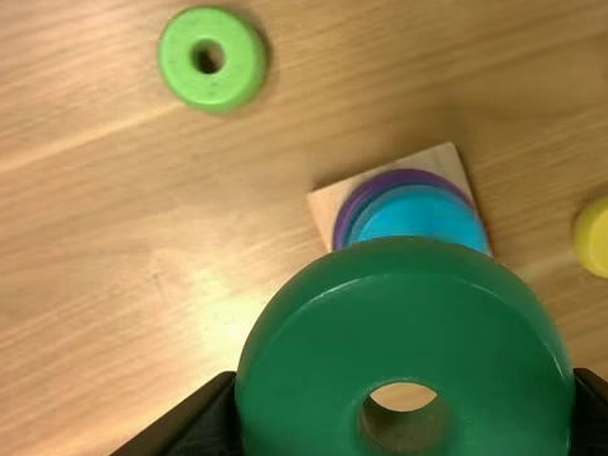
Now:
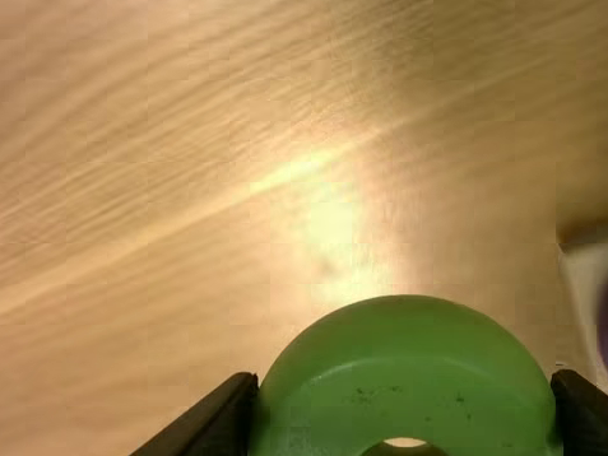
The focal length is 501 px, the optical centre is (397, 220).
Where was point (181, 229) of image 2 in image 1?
[20, 165]
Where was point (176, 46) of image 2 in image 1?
[37, 23]
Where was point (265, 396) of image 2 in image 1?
on the gripper
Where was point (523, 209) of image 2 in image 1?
[290, 168]
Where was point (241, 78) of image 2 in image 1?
[84, 52]
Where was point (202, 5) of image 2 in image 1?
out of view
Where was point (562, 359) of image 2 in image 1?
hidden
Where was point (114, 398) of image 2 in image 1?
out of view
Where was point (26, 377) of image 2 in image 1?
out of view
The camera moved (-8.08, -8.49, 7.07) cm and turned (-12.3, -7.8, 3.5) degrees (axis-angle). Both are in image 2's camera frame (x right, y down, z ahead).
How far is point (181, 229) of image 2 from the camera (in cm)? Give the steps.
Same point in image 1: (20, 165)
Lens distortion: small
With the camera's turn undone = (20, 165) rotated by (12.3, 7.8, -3.5) degrees = (99, 82)
Parallax in y = 82 - 229 = -147 px
Pixels from centre = 82 - 220 = -138 px
Depth = (focal length · move down - pixels from centre · move ahead) / parallax = (501 · (-8.49) - (-138) · 7.07) / (-147) = (-4253.49 - (-975.66)) / (-147) = -3277.83 / (-147) = 22.3 cm
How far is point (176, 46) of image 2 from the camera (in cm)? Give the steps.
Same point in image 1: (37, 23)
Lens distortion: small
With the camera's turn undone = (37, 23) rotated by (12.3, 7.8, -3.5) degrees = (86, -68)
Parallax in y = -68 - 46 = -114 px
Pixels from centre = -68 - 220 = -288 px
Depth = (focal length · move down - pixels from centre · move ahead) / parallax = (501 · (-8.49) - (-288) · 7.07) / (-114) = (-4253.49 - (-2036.16)) / (-114) = -2217.33 / (-114) = 19.5 cm
